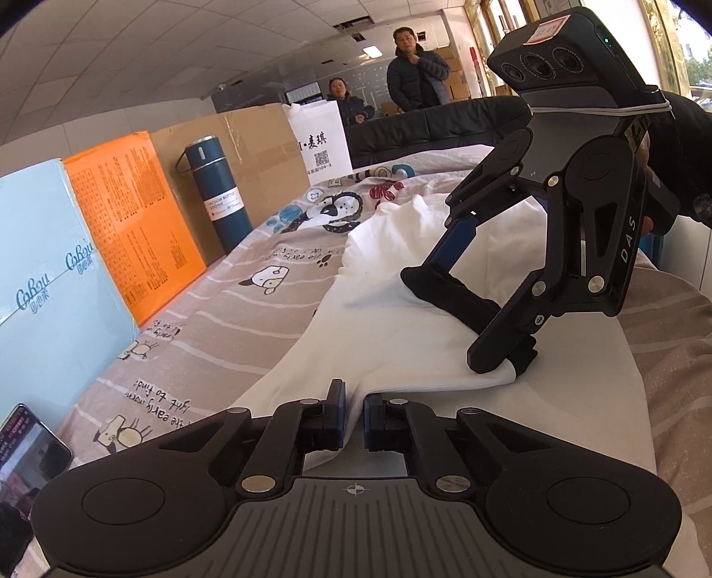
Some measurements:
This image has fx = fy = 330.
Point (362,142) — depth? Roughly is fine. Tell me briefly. Looks like 76 in.
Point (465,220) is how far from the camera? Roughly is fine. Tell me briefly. Approximately 8 in.
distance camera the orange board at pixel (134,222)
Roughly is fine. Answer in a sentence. Its depth is about 17 in.
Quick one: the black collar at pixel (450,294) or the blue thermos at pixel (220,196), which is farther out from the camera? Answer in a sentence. I'd go with the blue thermos.
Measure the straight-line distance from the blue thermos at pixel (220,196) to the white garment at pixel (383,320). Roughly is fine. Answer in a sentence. I get 18 in.
